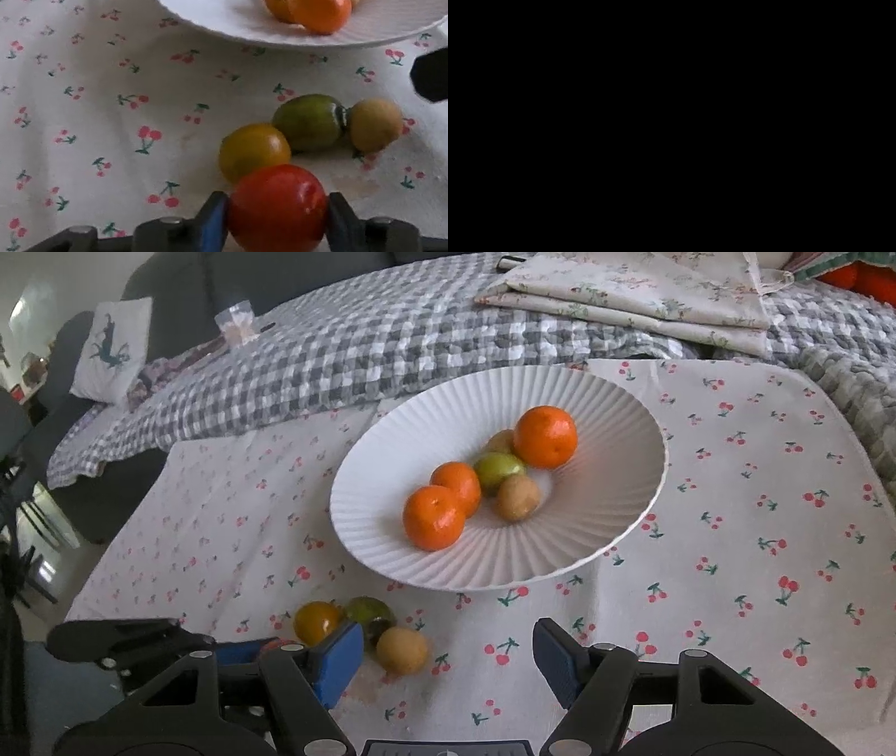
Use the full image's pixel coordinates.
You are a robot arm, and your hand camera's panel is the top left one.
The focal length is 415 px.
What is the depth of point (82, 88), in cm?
23.1
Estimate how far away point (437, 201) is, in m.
0.175
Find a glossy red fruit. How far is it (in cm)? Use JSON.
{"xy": [278, 212], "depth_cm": 12.7}
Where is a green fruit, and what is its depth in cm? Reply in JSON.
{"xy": [309, 121], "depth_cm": 18.9}
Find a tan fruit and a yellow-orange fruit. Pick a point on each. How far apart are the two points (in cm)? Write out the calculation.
Tan fruit: pixel (375, 126), depth ≈ 18.9 cm
Yellow-orange fruit: pixel (254, 152), depth ≈ 17.7 cm
Gap across the image ≈ 5.6 cm
Depth gap = 18.9 − 17.7 = 1.2 cm
Straight-line distance = √(gap across the image² + depth gap²) = √(5.6² + 1.2²) = 5.7 cm
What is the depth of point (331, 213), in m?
0.126
